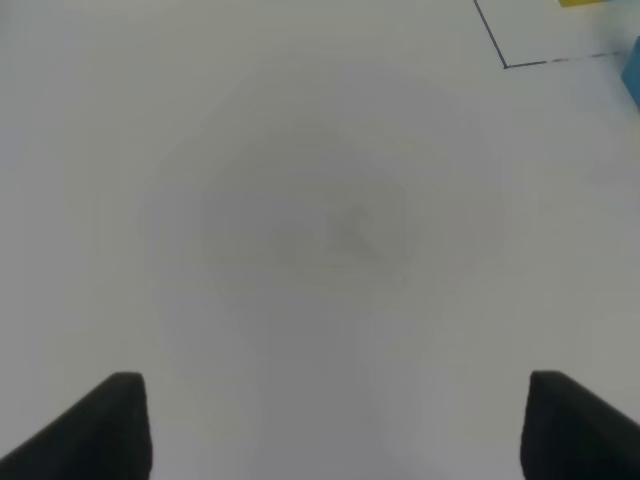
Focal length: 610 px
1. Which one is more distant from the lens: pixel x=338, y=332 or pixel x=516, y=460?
Pixel x=338, y=332.
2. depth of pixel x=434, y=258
41 cm.
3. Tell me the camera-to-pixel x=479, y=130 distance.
47 cm.
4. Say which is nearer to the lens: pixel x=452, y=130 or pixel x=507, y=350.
Pixel x=507, y=350.
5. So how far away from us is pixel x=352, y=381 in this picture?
36 cm.
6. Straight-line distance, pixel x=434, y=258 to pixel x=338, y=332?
8 cm.
